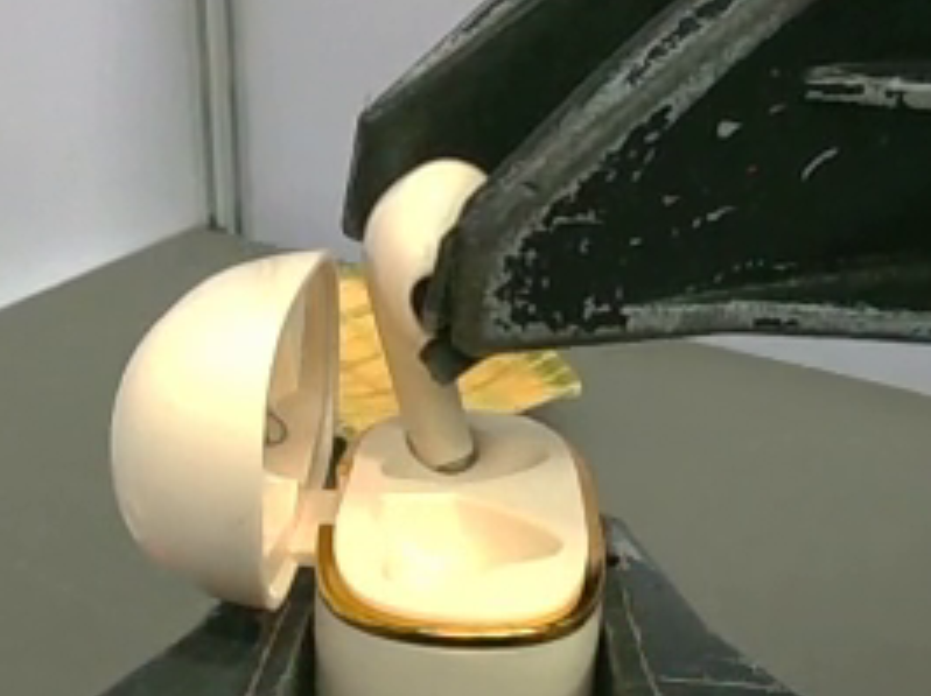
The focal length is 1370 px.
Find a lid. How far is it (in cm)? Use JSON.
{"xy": [225, 417], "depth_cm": 10.7}
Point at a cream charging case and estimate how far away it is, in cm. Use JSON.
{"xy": [456, 582], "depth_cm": 11.0}
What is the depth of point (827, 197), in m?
0.13
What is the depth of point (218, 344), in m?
0.11
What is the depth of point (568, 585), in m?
0.11
